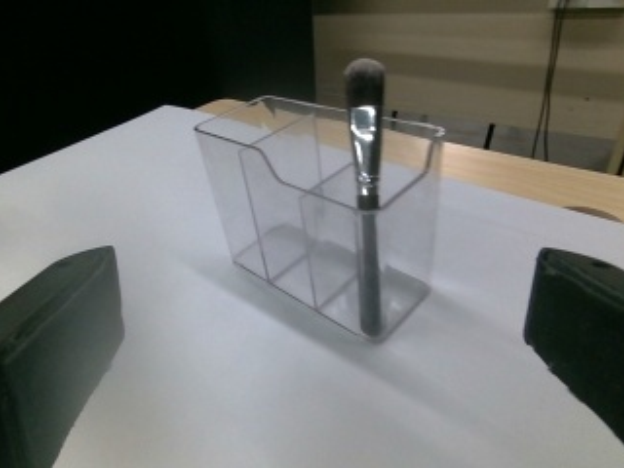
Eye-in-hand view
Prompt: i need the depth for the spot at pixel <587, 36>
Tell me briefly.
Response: The distance from the camera to the spot at pixel <587, 36> is 114.5cm.

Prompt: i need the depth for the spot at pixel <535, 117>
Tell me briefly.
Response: The distance from the camera to the spot at pixel <535, 117> is 132.0cm.

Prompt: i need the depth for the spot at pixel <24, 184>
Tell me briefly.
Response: The distance from the camera to the spot at pixel <24, 184> is 44.8cm.

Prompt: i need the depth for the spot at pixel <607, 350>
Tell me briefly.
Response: The distance from the camera to the spot at pixel <607, 350> is 7.3cm.

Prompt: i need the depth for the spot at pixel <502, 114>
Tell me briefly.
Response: The distance from the camera to the spot at pixel <502, 114> is 137.2cm.

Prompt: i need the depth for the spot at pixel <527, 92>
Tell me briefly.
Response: The distance from the camera to the spot at pixel <527, 92> is 129.5cm.

